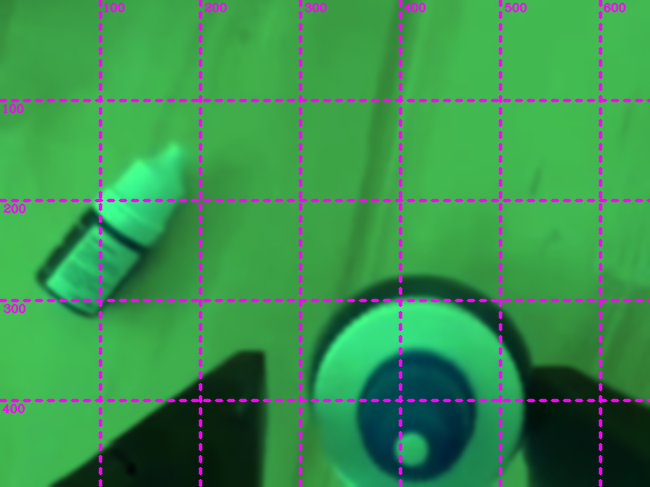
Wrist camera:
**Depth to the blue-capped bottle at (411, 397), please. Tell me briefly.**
That's 9.7 cm.

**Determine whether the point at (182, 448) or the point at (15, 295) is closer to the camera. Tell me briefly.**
I'd say the point at (182, 448).

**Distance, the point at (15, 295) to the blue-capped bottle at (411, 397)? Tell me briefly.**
Estimated: 14.3 cm.

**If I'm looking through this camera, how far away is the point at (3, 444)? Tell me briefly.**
Somewhere near 20.1 cm.

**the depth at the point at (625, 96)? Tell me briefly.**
Depth: 18.5 cm.

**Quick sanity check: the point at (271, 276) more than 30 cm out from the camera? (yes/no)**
No

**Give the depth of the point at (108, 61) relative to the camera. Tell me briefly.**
I'd estimate 20.4 cm.

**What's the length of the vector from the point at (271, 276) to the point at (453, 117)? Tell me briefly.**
6.1 cm

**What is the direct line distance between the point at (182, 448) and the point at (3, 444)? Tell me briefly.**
approx 15.1 cm

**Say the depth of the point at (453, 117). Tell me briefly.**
It's roughly 19.1 cm from the lens.

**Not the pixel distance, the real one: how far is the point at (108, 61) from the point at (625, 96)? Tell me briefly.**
It's about 13.4 cm.

